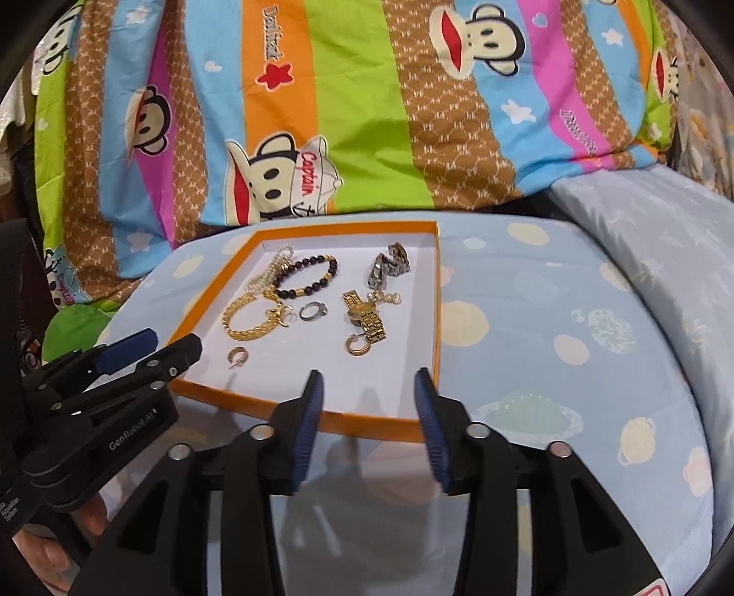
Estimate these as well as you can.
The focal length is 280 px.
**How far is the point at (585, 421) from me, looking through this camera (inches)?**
5.1in.

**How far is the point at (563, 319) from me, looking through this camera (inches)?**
7.5in.

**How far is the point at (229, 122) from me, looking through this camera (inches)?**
14.8in.

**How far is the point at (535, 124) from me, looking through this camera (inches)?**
14.0in.

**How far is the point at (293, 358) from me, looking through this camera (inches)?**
8.1in.

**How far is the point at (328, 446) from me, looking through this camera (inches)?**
6.0in.

